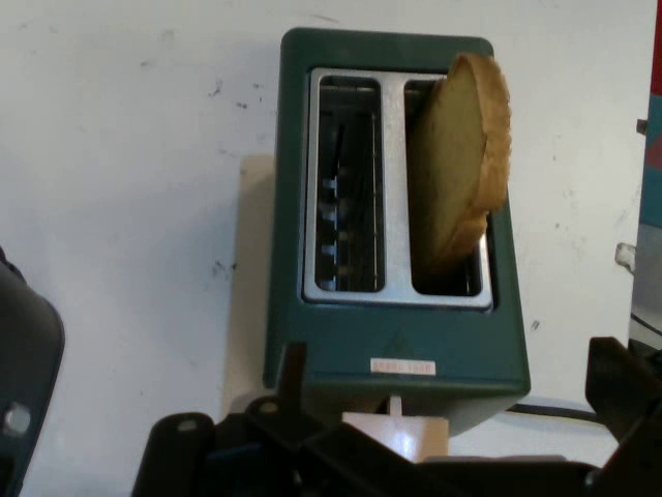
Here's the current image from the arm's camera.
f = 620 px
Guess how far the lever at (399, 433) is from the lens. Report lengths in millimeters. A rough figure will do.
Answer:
291 millimeters
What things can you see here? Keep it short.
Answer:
A toaster, a slice of bread, a cable, and black gripper parts
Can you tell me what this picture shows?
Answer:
A green two-slot toaster sits on a scuffed white surface with a slice of bread sticking out of its right slot, seen from above with black gripper parts at the edge.
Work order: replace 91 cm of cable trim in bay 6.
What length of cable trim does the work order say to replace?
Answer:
91 cm
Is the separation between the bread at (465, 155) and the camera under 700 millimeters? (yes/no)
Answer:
yes
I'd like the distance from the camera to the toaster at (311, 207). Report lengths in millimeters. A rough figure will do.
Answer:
314 millimeters
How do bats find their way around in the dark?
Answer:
Many bats use echolocation, making calls and listening for the echoes.
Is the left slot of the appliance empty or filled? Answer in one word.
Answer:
Empty
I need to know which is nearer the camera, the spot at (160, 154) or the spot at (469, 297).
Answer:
the spot at (469, 297)
